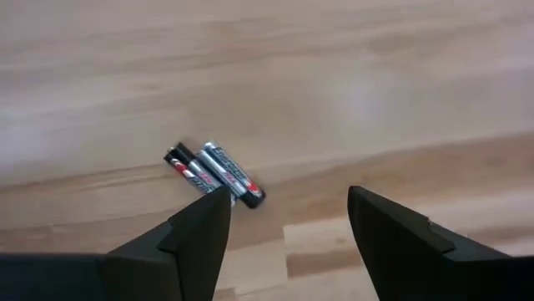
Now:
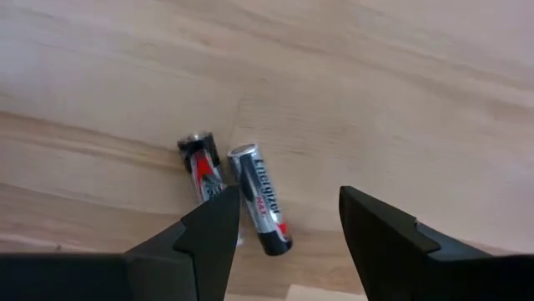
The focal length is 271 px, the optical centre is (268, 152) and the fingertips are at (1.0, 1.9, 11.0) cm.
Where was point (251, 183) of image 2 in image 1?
[217, 164]
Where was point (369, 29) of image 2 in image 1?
[250, 33]
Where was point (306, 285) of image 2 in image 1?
[293, 223]
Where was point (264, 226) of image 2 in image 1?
[238, 189]
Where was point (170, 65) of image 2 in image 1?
[138, 111]
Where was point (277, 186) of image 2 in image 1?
[240, 160]
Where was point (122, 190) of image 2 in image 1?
[144, 201]
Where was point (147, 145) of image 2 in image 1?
[147, 166]
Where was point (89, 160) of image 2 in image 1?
[115, 190]
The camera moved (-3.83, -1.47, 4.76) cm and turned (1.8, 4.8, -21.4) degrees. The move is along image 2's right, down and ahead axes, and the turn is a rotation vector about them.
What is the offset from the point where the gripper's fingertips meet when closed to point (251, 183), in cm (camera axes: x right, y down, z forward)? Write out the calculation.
Same point in image 1: (217, 164)
Lens distortion: small
With the camera's turn undone = (217, 164) rotated by (-1.8, -4.8, 21.4) degrees = (191, 149)
Shift in x = 191 - 251 = -60 px
Pixels from centre = 191 - 268 = -77 px
Depth = (focal length * move right - pixels from centre * move ahead) / shift = (271 * (-3.83) - (-77) * 4.76) / (-60) = (-1037.93 - (-366.52)) / (-60) = -671.41 / (-60) = 11.2 cm
Right of the camera = (x - centre x) * depth / focal length = (251 - 268) * 11.2 / 271 = -0.7 cm
Down from the camera = (y - centre y) * depth / focal length = (183 - 152) * 11.2 / 271 = 1.3 cm
From the fingertips = (right, down, depth) - fingertips = (-0.7, 1.3, 11.2) - (1.0, 1.9, 11.0) = (-1.7, -0.6, 0.2) cm
Between the fingers? yes
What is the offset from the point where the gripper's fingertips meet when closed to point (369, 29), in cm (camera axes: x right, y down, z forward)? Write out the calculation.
Same point in image 1: (250, 33)
Lens distortion: small
With the camera's turn undone = (250, 33) rotated by (-1.8, -4.8, 21.4) degrees = (271, 40)
Shift in x = 271 - 369 = -98 px
Pixels from centre = 271 - 268 = 3 px
Depth = (focal length * move right - pixels from centre * move ahead) / shift = (271 * (-3.83) - 3 * 4.76) / (-98) = (-1037.93 - 14.28) / (-98) = -1052.21 / (-98) = 10.7 cm
Right of the camera = (x - centre x) * depth / focal length = (369 - 268) * 10.7 / 271 = 4.0 cm
Down from the camera = (y - centre y) * depth / focal length = (29 - 152) * 10.7 / 271 = -4.9 cm
From the fingertips = (right, down, depth) - fingertips = (4.0, -4.9, 10.7) - (1.0, 1.9, 11.0) = (3.0, -6.8, -0.3) cm
Between the fingers? no
